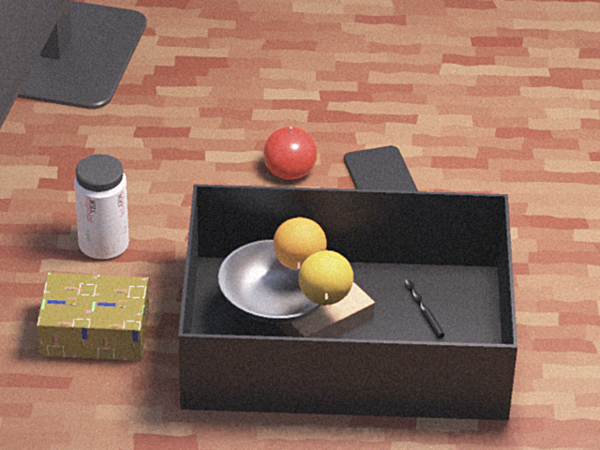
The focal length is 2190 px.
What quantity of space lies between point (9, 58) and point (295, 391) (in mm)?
586

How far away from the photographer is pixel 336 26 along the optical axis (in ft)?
10.104

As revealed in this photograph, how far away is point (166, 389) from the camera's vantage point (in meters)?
2.552

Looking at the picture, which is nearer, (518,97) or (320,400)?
(320,400)

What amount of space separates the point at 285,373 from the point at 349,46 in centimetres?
70.6

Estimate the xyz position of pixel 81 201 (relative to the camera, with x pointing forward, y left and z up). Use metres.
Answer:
(2.655, 0.266, 0.029)

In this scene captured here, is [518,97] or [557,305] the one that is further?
[518,97]

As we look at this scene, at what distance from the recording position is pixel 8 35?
107.03 inches

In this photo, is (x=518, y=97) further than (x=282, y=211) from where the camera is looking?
Yes

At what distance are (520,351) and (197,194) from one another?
43.2 cm

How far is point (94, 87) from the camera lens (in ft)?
9.686

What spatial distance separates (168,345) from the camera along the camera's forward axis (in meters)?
2.606

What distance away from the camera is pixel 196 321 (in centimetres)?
263.3

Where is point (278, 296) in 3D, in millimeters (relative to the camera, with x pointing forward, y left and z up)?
(2620, 25, -86)

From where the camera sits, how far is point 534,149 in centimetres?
288.7

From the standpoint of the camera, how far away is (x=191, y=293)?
8.555 feet

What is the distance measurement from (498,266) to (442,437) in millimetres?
286

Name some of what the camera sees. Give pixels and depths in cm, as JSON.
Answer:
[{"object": "jar", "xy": [101, 206], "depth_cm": 265.0}]
